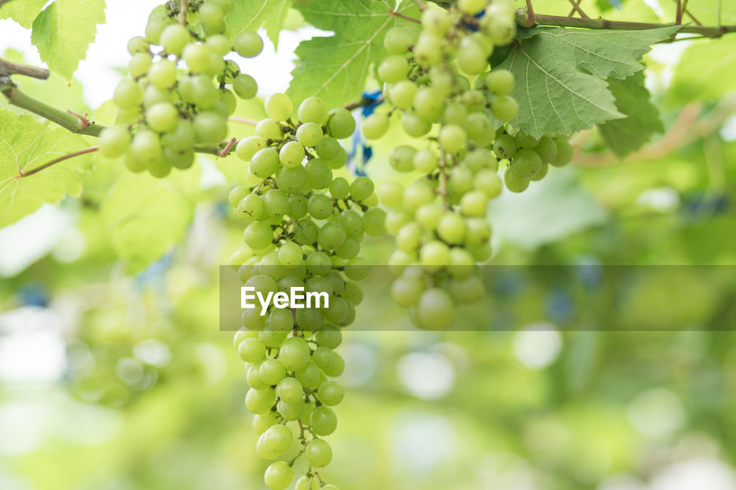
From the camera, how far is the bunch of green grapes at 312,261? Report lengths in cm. Roughly 43.0 cm
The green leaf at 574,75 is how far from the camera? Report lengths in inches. Roughly 17.6 in
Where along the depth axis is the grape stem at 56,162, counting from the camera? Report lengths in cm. Roughly 48.7 cm
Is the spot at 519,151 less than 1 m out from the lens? Yes
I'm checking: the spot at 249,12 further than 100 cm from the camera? No
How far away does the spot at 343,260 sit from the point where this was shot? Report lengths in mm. Roughly 455 mm
